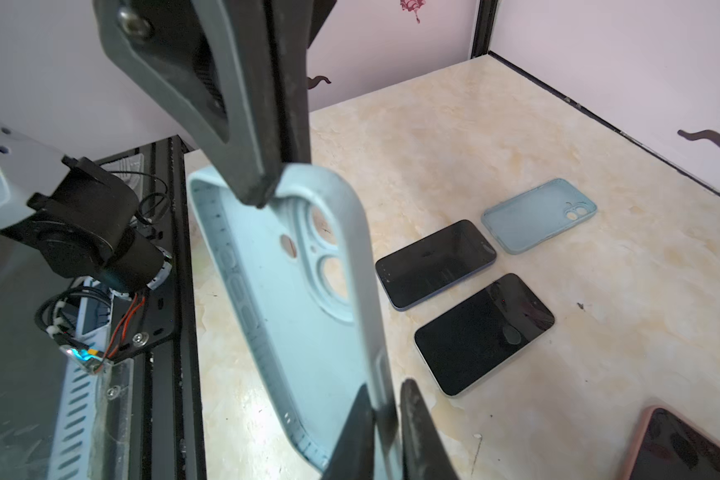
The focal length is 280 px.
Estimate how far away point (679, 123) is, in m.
0.442
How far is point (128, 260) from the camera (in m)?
0.310
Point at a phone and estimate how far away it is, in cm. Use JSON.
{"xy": [487, 327], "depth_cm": 30.2}
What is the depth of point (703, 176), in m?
0.432
